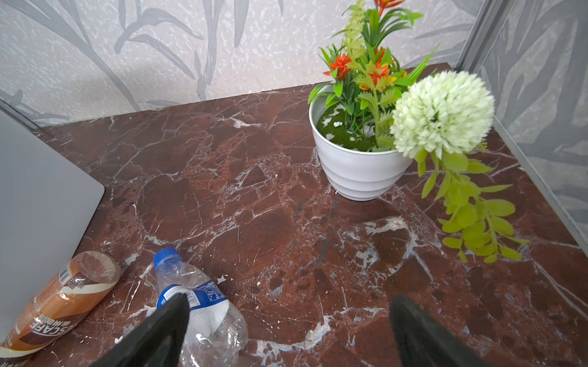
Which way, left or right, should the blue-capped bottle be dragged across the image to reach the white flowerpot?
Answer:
right
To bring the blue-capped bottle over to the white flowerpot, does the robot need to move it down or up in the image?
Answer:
up
